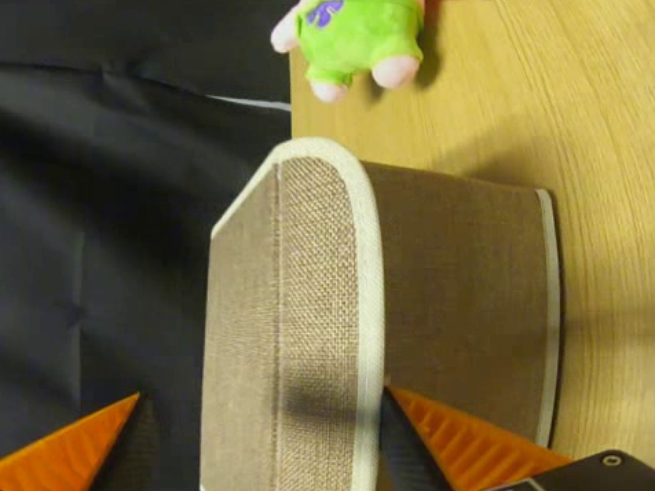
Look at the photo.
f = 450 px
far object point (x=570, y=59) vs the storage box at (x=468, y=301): point (x=570, y=59)
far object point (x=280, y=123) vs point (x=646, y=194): point (x=280, y=123)
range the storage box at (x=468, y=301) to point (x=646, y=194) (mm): 140
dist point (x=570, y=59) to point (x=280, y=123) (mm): 934
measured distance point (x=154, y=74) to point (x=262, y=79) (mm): 274
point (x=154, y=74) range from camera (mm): 988
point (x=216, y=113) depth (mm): 1043
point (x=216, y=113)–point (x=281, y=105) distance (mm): 183
